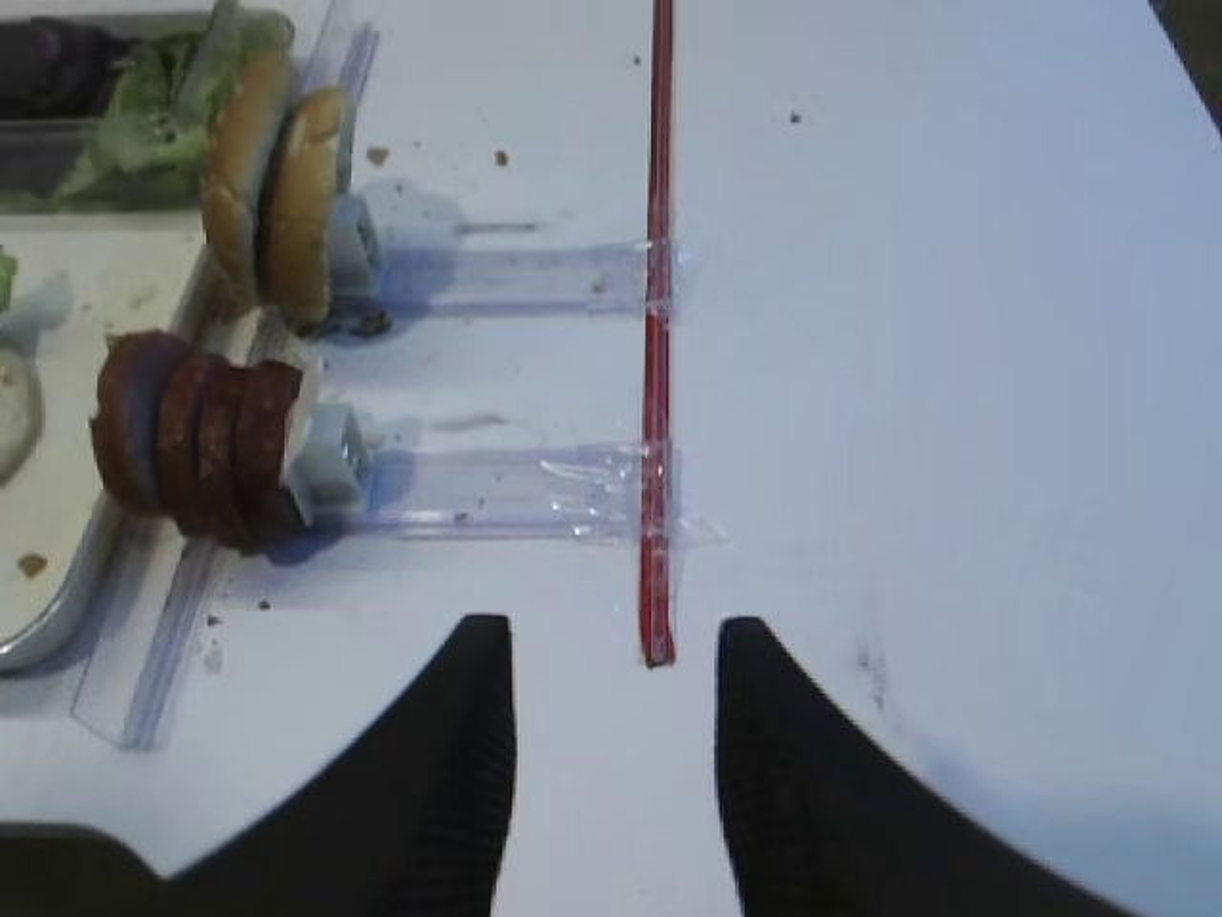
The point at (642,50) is 0 millimetres above the table.
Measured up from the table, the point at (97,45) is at 39 millimetres.
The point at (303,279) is 50 millimetres above the table.
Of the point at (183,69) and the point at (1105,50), the point at (1105,50) is lower.
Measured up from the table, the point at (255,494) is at 42 millimetres.
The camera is 299 millimetres above the table.
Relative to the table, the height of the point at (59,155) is 27 millimetres.
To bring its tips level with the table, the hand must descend 183 millimetres.
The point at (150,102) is 39 millimetres above the table.
